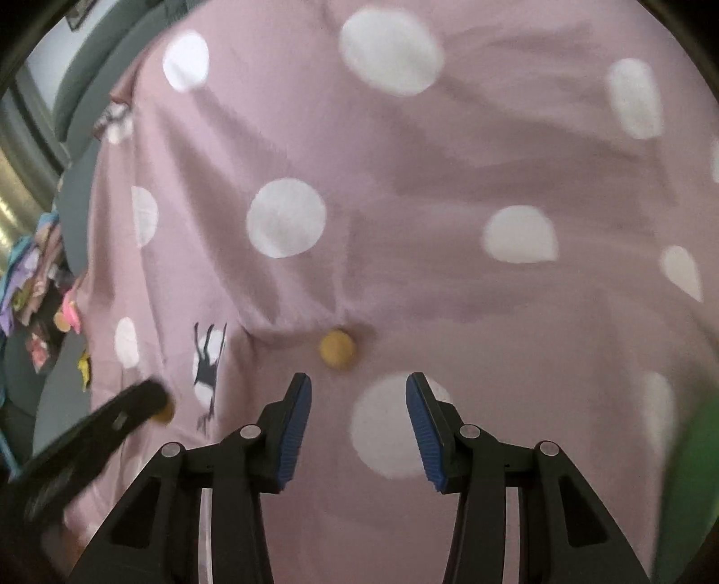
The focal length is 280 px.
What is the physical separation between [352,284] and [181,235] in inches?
6.99

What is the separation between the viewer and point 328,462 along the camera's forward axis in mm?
166

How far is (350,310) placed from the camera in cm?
19.4

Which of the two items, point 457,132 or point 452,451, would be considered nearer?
point 452,451

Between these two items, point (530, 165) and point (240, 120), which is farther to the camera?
point (240, 120)

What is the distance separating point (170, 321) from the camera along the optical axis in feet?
0.809

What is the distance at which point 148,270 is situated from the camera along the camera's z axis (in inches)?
9.21

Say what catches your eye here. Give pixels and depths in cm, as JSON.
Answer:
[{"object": "loose fruit", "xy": [338, 349], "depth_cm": 19.3}]

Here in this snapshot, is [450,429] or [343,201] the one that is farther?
[343,201]

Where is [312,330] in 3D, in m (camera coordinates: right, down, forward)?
(-0.034, 0.017, 0.204)

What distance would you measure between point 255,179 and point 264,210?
0.098ft

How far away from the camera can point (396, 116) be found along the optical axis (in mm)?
160

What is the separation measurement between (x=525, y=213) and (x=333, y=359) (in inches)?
7.72

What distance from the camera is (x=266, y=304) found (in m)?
0.207

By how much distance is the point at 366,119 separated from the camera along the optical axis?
167 millimetres

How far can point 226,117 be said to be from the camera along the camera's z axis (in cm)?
17.9

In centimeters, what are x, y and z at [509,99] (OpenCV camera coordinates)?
(10.2, -14.1, 12.7)

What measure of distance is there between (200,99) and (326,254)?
0.194 m
